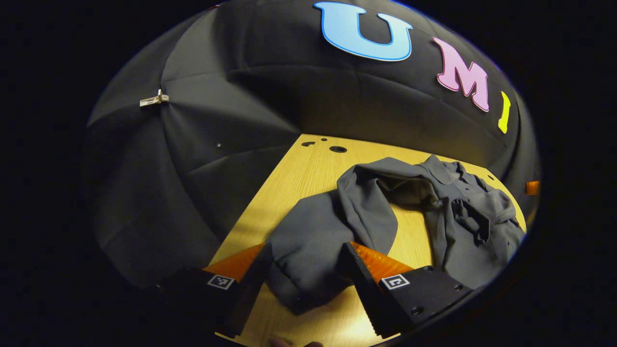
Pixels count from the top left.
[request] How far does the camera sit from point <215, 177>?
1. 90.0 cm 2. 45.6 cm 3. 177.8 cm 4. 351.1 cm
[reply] 2. 45.6 cm
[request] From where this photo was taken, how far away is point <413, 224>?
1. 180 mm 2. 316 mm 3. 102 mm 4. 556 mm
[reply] 1. 180 mm
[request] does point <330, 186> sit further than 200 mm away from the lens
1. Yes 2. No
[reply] 1. Yes
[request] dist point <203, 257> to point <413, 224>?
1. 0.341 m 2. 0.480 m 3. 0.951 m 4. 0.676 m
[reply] 4. 0.676 m
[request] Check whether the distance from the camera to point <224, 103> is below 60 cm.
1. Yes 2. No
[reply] 1. Yes
